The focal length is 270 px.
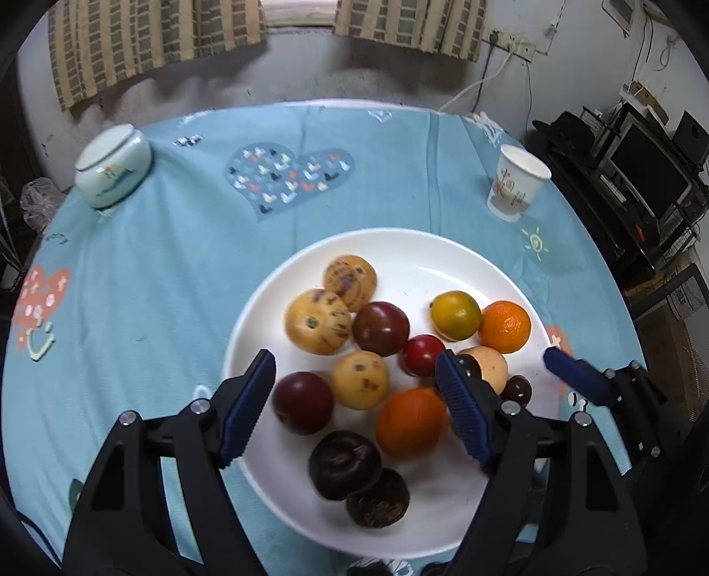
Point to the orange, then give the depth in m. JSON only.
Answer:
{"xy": [410, 421], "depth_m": 0.135}

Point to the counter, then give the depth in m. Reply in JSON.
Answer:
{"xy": [155, 266], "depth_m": 0.223}

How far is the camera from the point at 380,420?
0.147 metres

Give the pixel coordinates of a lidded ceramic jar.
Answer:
[113,164]

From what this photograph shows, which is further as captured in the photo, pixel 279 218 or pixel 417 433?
pixel 279 218

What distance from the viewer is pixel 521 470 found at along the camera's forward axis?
4.5 cm

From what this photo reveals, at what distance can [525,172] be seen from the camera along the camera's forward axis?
0.246 meters

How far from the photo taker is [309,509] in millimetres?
122

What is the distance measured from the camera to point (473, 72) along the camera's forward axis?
71.3 centimetres

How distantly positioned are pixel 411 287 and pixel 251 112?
417 mm

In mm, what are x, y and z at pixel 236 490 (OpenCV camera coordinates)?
(-84, 149, 137)

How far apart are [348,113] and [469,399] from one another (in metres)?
0.457

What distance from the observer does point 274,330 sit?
18.7cm

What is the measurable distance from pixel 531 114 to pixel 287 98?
1.015 metres

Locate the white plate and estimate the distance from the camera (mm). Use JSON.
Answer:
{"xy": [452, 253], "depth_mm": 234}

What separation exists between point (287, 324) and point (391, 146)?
306 millimetres

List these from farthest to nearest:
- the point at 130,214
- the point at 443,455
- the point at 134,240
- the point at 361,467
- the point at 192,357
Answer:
1. the point at 130,214
2. the point at 134,240
3. the point at 192,357
4. the point at 443,455
5. the point at 361,467

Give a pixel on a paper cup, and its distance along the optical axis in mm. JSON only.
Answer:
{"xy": [516, 182], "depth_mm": 263}

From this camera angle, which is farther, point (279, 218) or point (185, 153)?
point (185, 153)

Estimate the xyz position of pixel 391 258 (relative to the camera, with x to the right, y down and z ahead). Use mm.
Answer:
(32, -19, 234)

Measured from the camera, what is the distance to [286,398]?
0.471 feet

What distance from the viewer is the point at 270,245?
25.1cm
